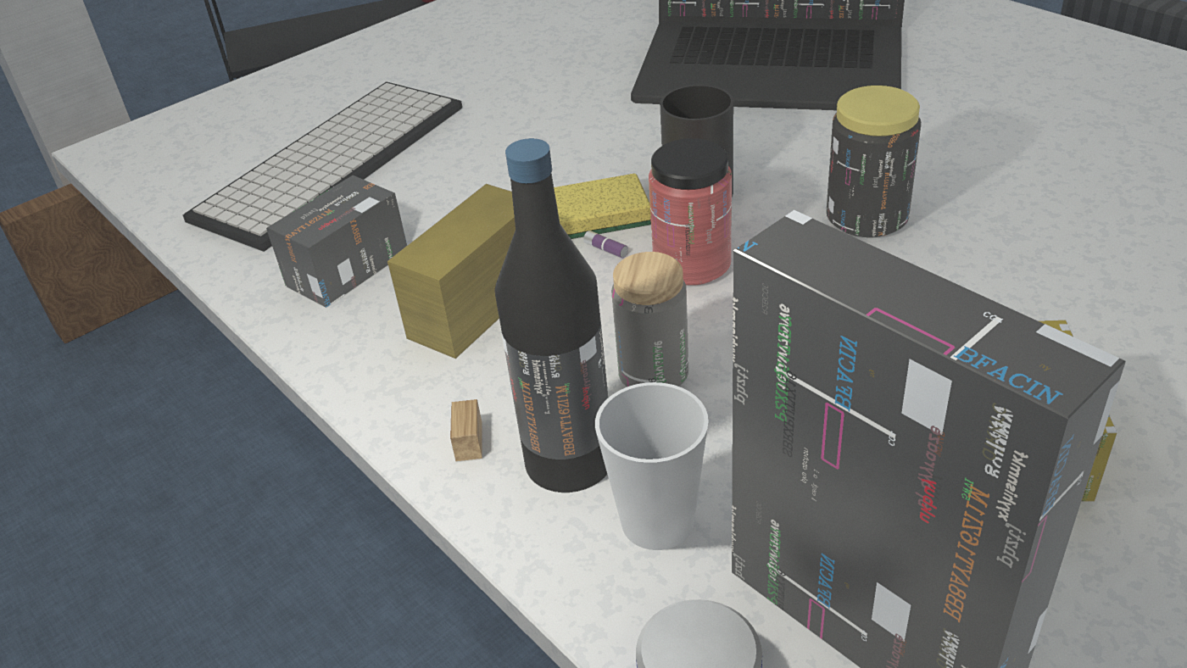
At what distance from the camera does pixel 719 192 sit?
3.344 feet

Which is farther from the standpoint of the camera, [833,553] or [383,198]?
[383,198]

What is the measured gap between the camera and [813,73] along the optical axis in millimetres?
1386

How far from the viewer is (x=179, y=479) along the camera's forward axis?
183.9cm

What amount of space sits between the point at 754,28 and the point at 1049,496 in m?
1.087

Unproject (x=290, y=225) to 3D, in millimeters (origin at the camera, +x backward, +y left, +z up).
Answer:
(-1090, 306, 110)

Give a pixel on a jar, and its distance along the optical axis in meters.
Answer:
(650, 320), 0.905 meters

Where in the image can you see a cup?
(660, 483)

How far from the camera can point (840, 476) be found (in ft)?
2.137

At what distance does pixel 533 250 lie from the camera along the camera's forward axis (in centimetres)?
75.4

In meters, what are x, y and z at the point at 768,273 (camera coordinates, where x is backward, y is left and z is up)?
(-0.608, -0.099, 0.034)

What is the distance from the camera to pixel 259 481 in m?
1.820

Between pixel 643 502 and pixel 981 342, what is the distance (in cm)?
31.7

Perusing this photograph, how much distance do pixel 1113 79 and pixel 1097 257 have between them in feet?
1.274

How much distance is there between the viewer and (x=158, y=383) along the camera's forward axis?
2037 millimetres

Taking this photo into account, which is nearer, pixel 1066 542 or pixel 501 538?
pixel 1066 542

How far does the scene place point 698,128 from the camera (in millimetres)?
1119

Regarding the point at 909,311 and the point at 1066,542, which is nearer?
the point at 909,311

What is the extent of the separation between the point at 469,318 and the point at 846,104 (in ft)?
1.405
